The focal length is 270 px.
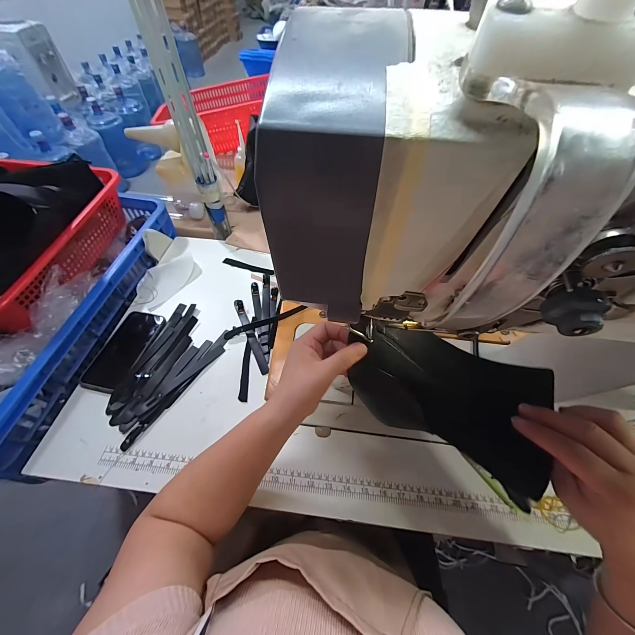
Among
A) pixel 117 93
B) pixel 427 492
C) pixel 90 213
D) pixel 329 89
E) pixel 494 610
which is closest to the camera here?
pixel 329 89

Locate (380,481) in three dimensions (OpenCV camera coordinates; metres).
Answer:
(0.090, 0.234, 0.392)

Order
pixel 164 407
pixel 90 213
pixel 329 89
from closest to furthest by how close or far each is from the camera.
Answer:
1. pixel 329 89
2. pixel 164 407
3. pixel 90 213

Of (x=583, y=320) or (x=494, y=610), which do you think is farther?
(x=494, y=610)

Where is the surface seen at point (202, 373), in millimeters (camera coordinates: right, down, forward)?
(-202, 98, 481)

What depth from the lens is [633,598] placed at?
0.220m

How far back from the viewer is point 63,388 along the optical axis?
18.73 inches

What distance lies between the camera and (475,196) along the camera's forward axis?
0.108 m

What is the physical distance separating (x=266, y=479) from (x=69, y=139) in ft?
7.435

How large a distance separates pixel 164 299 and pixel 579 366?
0.678 metres

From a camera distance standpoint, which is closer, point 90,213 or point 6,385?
point 6,385

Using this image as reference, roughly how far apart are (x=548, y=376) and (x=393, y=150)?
1.007 feet

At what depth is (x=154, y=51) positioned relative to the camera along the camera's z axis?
1.396ft

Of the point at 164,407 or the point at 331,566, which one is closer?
the point at 331,566

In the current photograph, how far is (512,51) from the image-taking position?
0.077 meters

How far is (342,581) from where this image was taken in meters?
0.247

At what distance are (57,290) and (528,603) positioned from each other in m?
1.440

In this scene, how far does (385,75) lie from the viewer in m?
0.098

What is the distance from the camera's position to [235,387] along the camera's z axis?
46.3 centimetres

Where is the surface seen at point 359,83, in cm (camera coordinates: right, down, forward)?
(1.5, -8.3, 9.8)

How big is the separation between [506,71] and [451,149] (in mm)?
22

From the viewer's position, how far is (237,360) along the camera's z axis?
49.3 cm

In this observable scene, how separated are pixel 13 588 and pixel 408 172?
1482 mm
